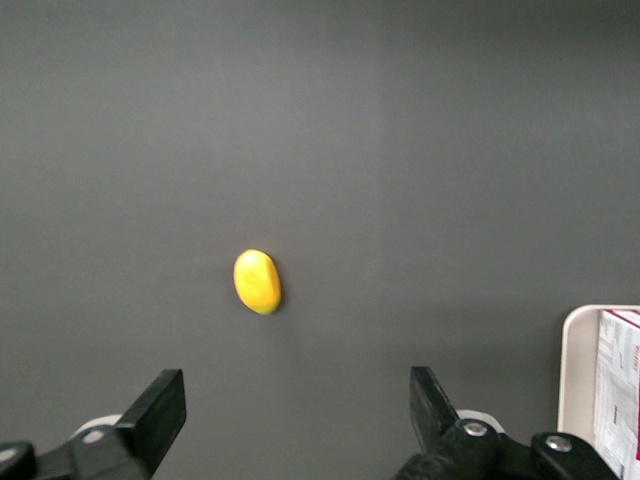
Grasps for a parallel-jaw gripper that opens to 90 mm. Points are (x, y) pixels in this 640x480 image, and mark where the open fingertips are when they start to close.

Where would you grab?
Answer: [[231, 264], [287, 298]]

